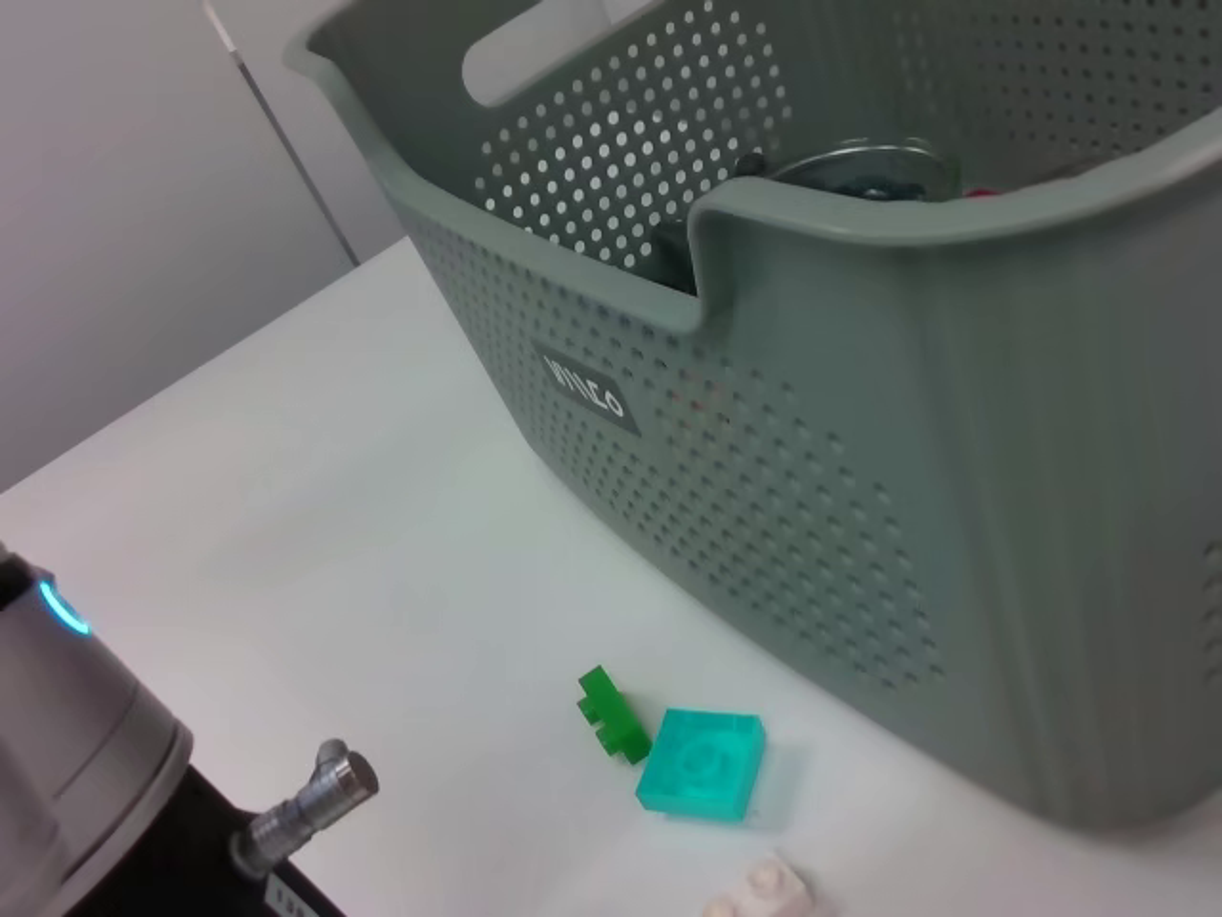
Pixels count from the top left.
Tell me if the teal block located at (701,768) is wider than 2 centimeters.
Yes.
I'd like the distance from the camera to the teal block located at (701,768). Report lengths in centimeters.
Around 35.0 centimeters.
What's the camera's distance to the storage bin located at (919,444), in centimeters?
Around 22.2 centimeters.
